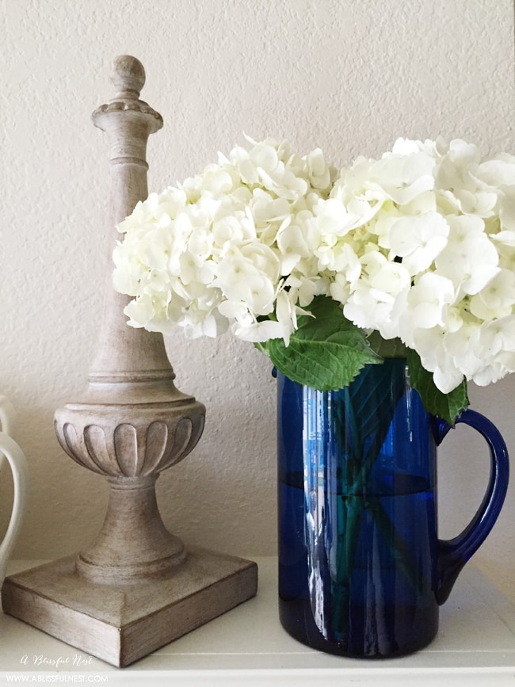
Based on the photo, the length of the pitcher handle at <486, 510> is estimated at 14.8 centimeters.
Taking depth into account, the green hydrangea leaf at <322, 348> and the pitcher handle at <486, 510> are 19.7 centimeters apart.
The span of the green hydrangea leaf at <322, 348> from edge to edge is 7.4 centimeters.
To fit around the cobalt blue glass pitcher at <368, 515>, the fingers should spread 16.2 centimeters.
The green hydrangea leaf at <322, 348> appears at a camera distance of 55.3 centimeters.
